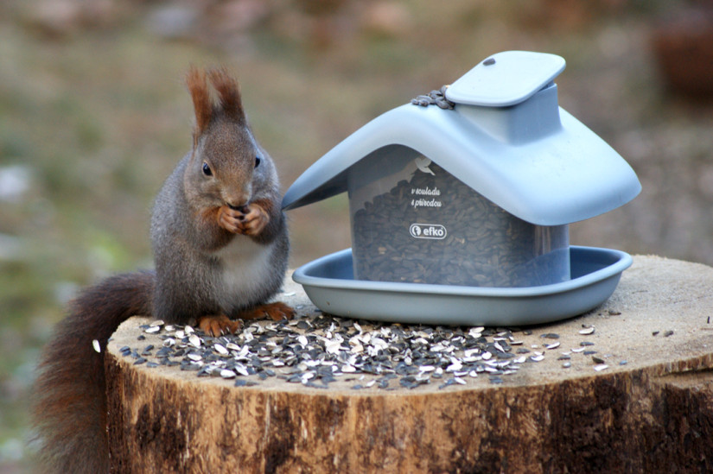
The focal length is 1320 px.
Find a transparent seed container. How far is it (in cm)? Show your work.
Location: (442, 230)
Opposite edges: (349, 197), (569, 271)
Apparent span = sqrt((569 - 349)^2 + (271 - 197)^2) = 232 px
True span: about 14.9 cm
Depth = focal length * true span / apparent span = 1320 * 14.9 / 232 = 84.8 cm
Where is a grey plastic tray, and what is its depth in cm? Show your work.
Location: (463, 300)
Opposite edges: (308, 295), (614, 287)
Apparent span = sqrt((614 - 308)^2 + (295 - 287)^2) = 306 px
True span: about 19.2 cm
Depth = focal length * true span / apparent span = 1320 * 19.2 / 306 = 82.8 cm
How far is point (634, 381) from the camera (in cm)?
74.2
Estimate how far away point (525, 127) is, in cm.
82.3
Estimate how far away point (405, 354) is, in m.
0.789
